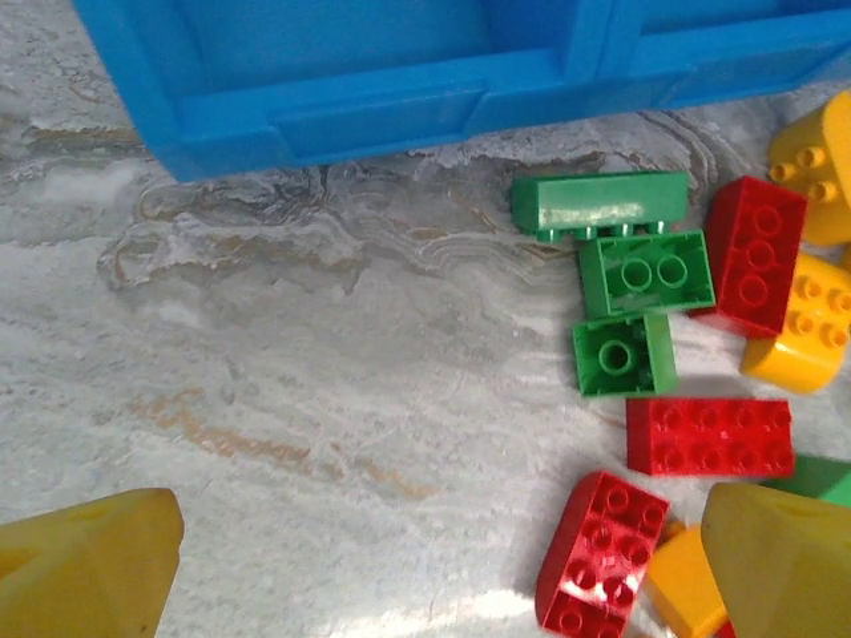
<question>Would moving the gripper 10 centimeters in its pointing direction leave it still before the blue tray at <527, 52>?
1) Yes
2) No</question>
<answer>1)</answer>
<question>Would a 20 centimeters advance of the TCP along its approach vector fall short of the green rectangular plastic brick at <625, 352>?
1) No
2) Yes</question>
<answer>1)</answer>
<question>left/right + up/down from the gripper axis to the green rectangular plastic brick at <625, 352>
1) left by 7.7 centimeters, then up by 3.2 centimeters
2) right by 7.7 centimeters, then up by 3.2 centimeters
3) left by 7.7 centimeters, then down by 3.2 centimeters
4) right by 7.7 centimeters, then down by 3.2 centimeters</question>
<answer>4)</answer>
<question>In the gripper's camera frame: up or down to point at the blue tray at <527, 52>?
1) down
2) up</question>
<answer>2)</answer>
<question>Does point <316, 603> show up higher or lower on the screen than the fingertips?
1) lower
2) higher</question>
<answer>1)</answer>
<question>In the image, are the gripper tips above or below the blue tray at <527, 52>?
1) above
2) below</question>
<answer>2)</answer>
